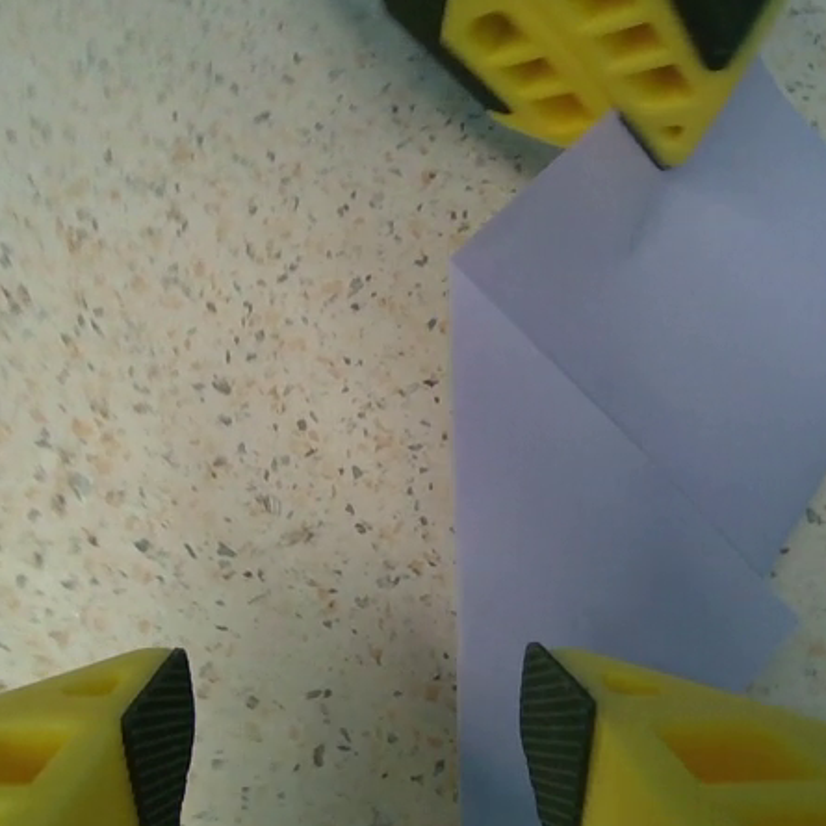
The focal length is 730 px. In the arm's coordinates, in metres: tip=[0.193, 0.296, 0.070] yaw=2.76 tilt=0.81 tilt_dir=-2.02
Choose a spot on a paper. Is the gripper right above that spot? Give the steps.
Paper: pixel (676, 338)
Going straight down, the gripper lands at: (338, 684)
Offset right in the picture ≈ 0.074 m
Offset up in the picture ≈ 0.071 m
Picture right, in the arm's axes = (cos(yaw), sin(yaw)) = (cos(2.76), sin(2.76)) = (-0.928, 0.372)
Picture up, in the arm's axes = (-sin(yaw), cos(yaw)) = (-0.372, -0.928)
Move = offset right × picture right + offset up × picture up = 0.074 × (-0.928, 0.372) + 0.071 × (-0.372, -0.928) = (-0.095, -0.038) m
Target = tip + move = (0.193, 0.296) + (-0.095, -0.038) = (0.098, 0.258) m
Distance to move = √((-0.095)² + (-0.038)²) = 0.102 m
Lined up (within 0.02 m)? 0.102 ≥ 0.02, so no
